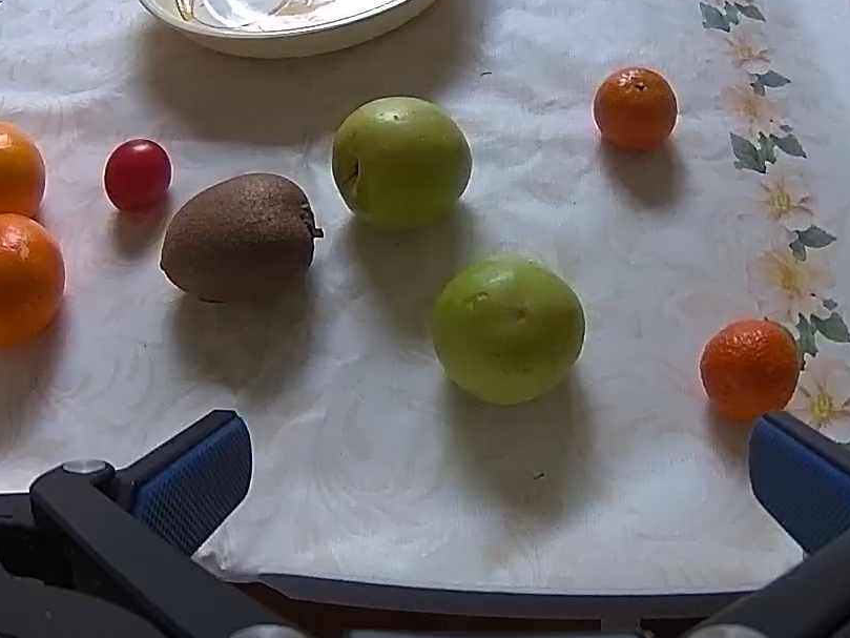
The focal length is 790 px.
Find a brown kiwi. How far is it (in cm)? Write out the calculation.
Position in the image: (240, 237)
Edges: (241, 175), (241, 303)
Apparent span = 303 − 175 = 128 px
Real span ≈ 4.9 cm
Depth = focal length × real span ÷ apparent span = 790 × 4.9 ÷ 128 = 30.2 cm
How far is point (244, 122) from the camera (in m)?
0.360
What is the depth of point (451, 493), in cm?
25.9
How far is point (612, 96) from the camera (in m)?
0.334
